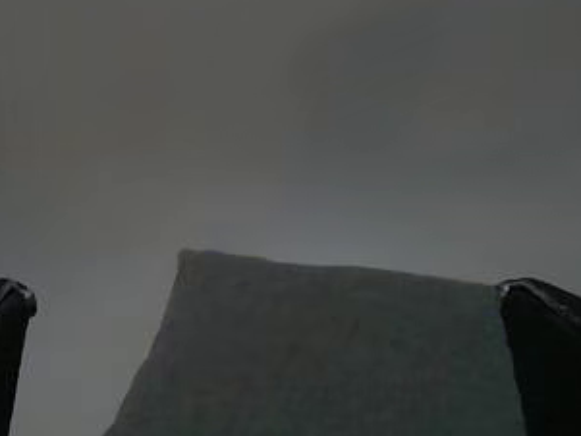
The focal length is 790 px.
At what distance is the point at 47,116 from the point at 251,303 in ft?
0.48

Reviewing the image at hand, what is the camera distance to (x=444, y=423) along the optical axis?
0.31m

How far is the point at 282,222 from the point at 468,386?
0.585 feet

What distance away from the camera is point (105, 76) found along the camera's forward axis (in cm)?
40.7

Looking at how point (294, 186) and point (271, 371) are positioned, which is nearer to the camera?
point (271, 371)

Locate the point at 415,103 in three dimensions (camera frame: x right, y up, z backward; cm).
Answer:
(6.9, 6.4, -45.4)

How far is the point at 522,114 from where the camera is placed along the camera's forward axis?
457 millimetres

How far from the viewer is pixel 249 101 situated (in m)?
0.44

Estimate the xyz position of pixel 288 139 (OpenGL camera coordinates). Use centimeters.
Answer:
(-0.2, 4.5, -45.9)

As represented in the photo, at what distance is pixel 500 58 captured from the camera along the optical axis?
0.44m

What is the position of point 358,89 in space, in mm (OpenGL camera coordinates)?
(37, 71, -447)

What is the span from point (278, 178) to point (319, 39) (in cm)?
8.5

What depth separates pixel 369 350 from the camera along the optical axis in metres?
0.34

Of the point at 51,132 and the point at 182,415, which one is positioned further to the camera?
the point at 51,132

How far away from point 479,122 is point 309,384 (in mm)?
203

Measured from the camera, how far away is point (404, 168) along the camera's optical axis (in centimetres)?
47.3

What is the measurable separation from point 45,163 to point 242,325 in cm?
14.3

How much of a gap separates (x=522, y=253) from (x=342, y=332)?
172 mm

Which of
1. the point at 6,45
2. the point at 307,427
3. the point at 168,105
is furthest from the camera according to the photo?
the point at 168,105

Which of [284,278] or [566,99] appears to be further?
[566,99]

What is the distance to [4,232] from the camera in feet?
1.39

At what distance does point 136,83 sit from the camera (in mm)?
415

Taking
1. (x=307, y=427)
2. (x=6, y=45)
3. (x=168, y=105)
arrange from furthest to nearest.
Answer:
(x=168, y=105) → (x=6, y=45) → (x=307, y=427)
